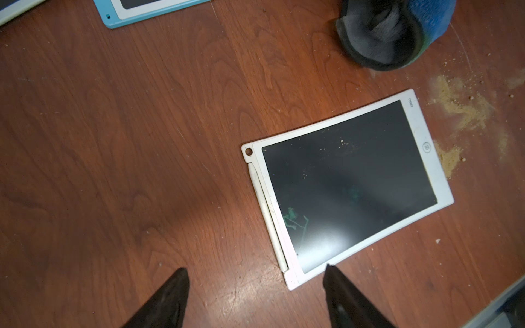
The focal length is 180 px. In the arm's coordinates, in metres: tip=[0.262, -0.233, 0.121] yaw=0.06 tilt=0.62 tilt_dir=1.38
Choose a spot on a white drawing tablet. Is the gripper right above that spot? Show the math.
White drawing tablet: pixel (347, 187)
Going straight down, the gripper lands at: (241, 232)
Gap right in the image: about 0.130 m
Gap up in the image: about 0.045 m
Image right, in the arm's axes = (cos(yaw), sin(yaw)) = (cos(0.06), sin(0.06)) = (0.998, 0.060)
Image up, in the arm's axes = (-sin(yaw), cos(yaw)) = (-0.060, 0.998)
Move = gap right * image right + gap up * image up = 0.130 * (0.998, 0.060) + 0.045 * (-0.060, 0.998) = (0.127, 0.053) m
New position = tip + move = (0.262, -0.233) + (0.127, 0.053) = (0.389, -0.180) m
Distance to move = sqrt(0.127^2 + 0.053^2) = 0.138 m
Lined up (within 0.02 m)? 0.138 >= 0.02, so no
